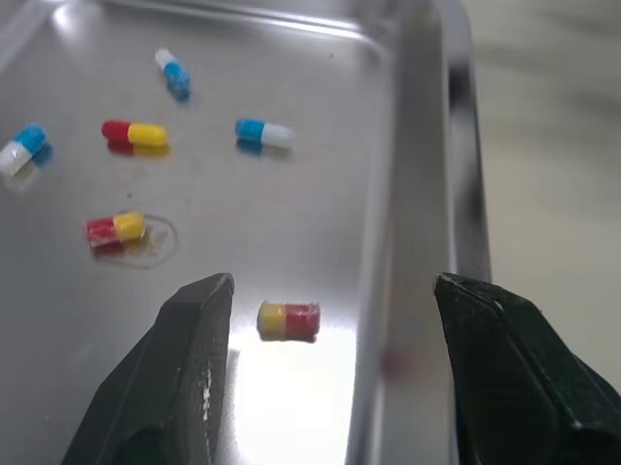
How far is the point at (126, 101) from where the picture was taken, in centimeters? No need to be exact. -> It's roughly 17 centimeters from the lens.
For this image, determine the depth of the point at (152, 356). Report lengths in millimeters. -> I'd say 68 millimeters.
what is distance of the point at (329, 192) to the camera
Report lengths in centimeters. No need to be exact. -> About 15 centimeters from the camera.
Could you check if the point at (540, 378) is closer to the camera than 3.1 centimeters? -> no
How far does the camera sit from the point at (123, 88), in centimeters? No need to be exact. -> The camera is 17 centimeters from the point at (123, 88).
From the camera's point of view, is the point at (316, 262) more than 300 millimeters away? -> no
